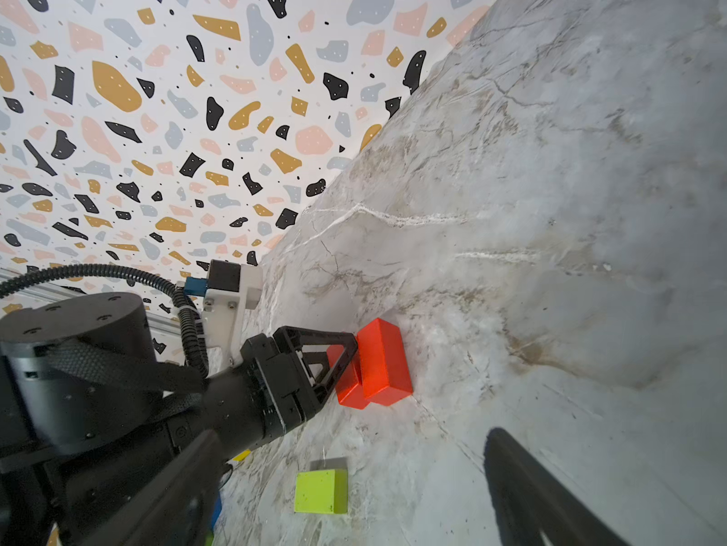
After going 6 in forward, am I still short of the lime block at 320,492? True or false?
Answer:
False
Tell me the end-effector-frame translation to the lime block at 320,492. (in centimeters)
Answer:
Left by 2.7 cm, then down by 19.4 cm, then forward by 9.6 cm
